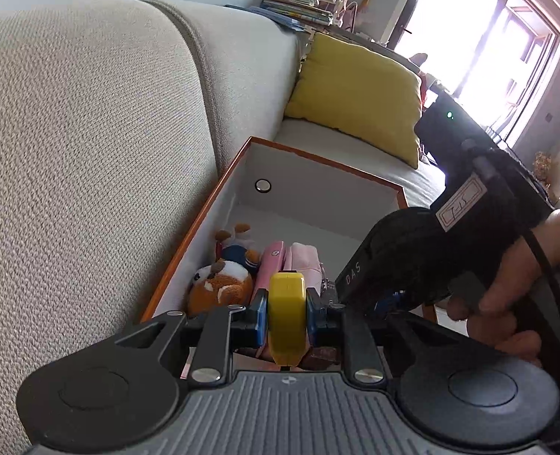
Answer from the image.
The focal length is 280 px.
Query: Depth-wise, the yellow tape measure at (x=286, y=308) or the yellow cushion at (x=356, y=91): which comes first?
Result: the yellow tape measure
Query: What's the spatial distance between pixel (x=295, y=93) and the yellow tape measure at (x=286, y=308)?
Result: 76.4 centimetres
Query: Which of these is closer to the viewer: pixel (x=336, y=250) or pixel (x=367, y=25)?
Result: pixel (x=336, y=250)
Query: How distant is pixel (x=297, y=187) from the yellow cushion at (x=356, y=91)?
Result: 57.0 centimetres
